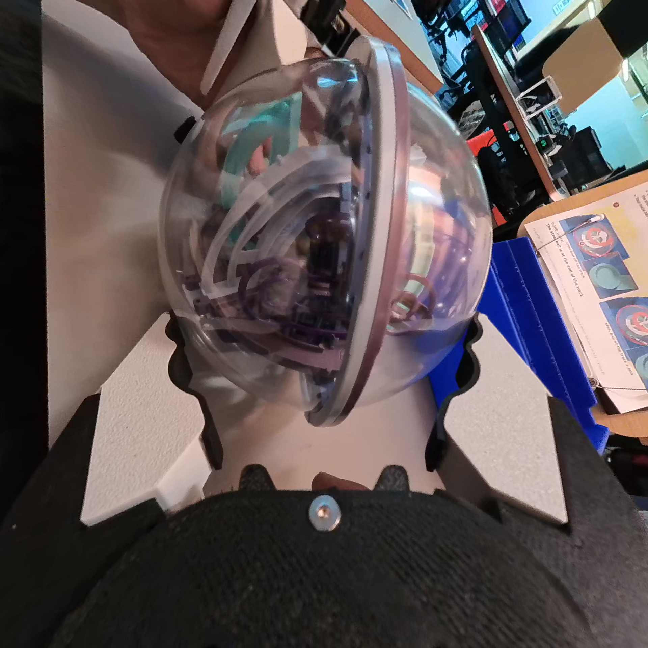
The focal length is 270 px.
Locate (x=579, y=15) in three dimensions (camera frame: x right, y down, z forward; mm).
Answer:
(4635, -5603, 4935)

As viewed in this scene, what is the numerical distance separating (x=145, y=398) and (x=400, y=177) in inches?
3.54

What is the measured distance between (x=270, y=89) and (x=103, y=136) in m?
0.160

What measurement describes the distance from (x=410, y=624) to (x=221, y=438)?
149 millimetres

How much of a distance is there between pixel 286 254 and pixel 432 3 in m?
4.147

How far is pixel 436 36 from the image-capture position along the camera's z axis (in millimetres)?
4187

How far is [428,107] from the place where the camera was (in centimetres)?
8.8

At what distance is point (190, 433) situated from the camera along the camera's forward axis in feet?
0.221

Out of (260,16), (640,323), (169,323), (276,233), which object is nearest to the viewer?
(276,233)

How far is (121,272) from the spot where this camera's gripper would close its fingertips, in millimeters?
120

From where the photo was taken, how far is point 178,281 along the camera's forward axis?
3.82 inches

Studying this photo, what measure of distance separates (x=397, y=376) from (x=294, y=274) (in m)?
0.052

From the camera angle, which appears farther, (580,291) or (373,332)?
(580,291)

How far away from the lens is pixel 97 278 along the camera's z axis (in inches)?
5.97

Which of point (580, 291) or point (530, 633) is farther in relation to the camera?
point (580, 291)

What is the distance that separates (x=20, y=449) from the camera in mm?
151

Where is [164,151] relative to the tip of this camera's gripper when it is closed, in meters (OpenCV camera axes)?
(-0.117, -0.112, 0.047)

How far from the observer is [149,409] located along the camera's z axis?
0.073 m

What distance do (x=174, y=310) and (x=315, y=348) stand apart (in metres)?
0.064

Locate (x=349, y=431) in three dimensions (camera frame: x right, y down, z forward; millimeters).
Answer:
(21, 89, 225)

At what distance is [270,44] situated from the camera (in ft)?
0.442

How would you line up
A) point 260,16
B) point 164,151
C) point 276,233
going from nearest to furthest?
1. point 276,233
2. point 260,16
3. point 164,151

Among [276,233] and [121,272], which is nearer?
[276,233]

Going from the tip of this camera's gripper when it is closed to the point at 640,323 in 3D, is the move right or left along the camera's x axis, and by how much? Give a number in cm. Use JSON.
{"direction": "right", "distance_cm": 41.5}

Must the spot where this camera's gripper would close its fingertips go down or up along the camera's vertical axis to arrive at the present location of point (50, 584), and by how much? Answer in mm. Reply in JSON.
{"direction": "down", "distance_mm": 57}

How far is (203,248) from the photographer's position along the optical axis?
0.090 m

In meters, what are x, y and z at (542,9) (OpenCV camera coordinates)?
(3.818, -5.478, 4.742)
